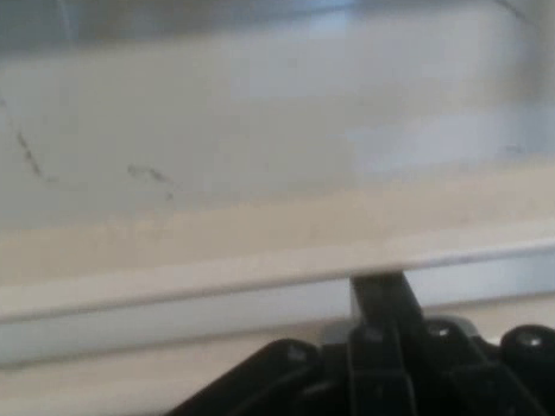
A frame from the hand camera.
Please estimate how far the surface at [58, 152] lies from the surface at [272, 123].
about 10.9 cm
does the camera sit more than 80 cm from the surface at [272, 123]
nope
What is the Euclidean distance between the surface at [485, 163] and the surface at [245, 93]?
about 12.5 cm
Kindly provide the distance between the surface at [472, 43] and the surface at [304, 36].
about 8.8 cm
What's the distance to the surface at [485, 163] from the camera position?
about 36.1 cm
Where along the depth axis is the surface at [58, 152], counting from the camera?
about 35.7 cm
